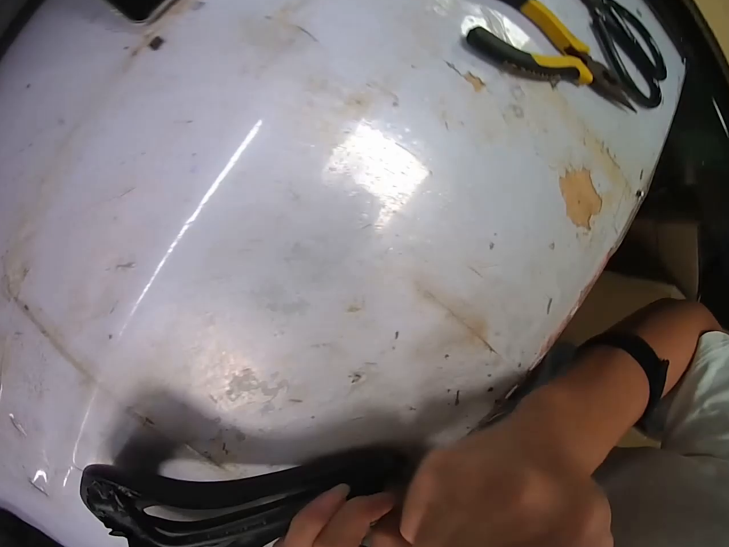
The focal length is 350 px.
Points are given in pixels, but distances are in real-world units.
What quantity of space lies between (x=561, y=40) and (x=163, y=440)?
1.262 feet

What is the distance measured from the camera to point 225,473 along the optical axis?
198mm

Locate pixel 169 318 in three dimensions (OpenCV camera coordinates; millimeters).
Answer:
(-110, 26, 177)

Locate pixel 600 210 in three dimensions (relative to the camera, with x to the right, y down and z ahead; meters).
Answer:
(0.171, -0.045, 0.211)

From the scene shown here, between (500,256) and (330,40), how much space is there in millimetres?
160

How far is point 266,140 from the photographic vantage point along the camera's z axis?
17.1 centimetres

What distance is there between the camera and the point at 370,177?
0.182 meters

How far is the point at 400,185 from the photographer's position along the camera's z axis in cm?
18.6

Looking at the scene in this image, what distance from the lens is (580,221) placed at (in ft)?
0.685

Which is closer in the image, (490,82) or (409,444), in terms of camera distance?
(490,82)

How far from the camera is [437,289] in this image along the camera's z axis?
0.652ft

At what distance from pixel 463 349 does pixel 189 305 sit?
0.163 m

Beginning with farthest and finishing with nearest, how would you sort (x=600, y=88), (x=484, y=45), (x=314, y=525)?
1. (x=600, y=88)
2. (x=484, y=45)
3. (x=314, y=525)

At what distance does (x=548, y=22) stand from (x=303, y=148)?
7.47 inches

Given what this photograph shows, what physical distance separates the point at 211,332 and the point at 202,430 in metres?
0.070

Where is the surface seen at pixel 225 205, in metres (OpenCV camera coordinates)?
(-0.072, -0.036, 0.173)

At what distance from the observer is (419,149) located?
0.184m

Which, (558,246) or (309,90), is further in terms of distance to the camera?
(558,246)

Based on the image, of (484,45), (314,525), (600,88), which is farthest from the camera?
(600,88)

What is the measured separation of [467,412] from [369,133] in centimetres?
18.4

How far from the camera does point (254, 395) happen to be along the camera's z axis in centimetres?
19.3

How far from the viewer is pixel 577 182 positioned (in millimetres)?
204
